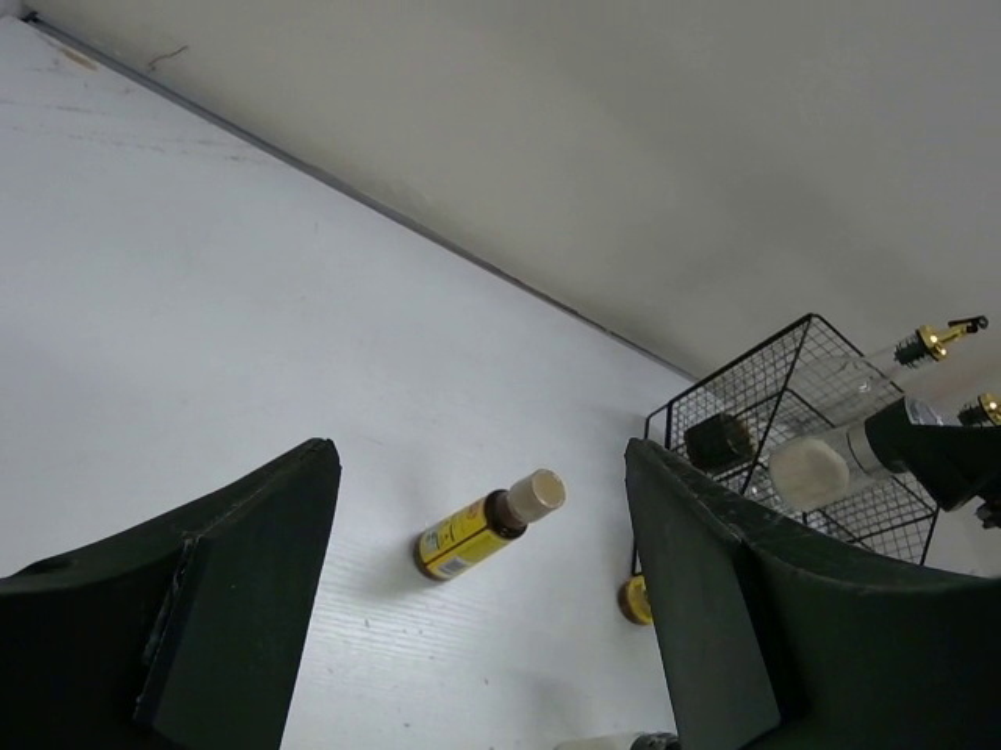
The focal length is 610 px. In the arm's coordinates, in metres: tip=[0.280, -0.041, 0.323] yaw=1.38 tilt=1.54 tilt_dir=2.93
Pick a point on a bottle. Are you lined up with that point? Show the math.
Bottle: pixel (488, 524)
Going straight down, the gripper lands at: (197, 678)
Gap right in the picture ~ 0.140 m
Gap up in the picture ~ 0.096 m
Picture right, in the arm's axes = (cos(yaw), sin(yaw)) = (cos(1.38), sin(1.38)) = (0.190, 0.982)
Picture up, in the arm's axes = (-sin(yaw), cos(yaw)) = (-0.982, 0.190)
Move = gap right * picture right + gap up * picture up = 0.140 * (0.190, 0.982) + 0.096 * (-0.982, 0.190) = (-0.068, 0.156) m
Target = tip + move = (0.280, -0.041) + (-0.068, 0.156) = (0.212, 0.115) m
Distance to move = sqrt((-0.068)**2 + 0.156**2) = 0.170 m
Lined up (within 0.02 m)? 0.170 >= 0.02, so no
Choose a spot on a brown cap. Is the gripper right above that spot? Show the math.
Brown cap: pixel (537, 496)
Going straight down, the gripper lands at: (197, 678)
Gap right in the picture ~ 0.146 m
Gap up in the picture ~ 0.099 m
Picture right, in the arm's axes = (cos(yaw), sin(yaw)) = (cos(1.38), sin(1.38)) = (0.190, 0.982)
Picture up, in the arm's axes = (-sin(yaw), cos(yaw)) = (-0.982, 0.190)
Move = gap right * picture right + gap up * picture up = 0.146 * (0.190, 0.982) + 0.099 * (-0.982, 0.190) = (-0.069, 0.162) m
Target = tip + move = (0.280, -0.041) + (-0.069, 0.162) = (0.211, 0.121) m
Distance to move = sqrt((-0.069)**2 + 0.162**2) = 0.176 m
Lined up (within 0.02 m)? 0.176 >= 0.02, so no
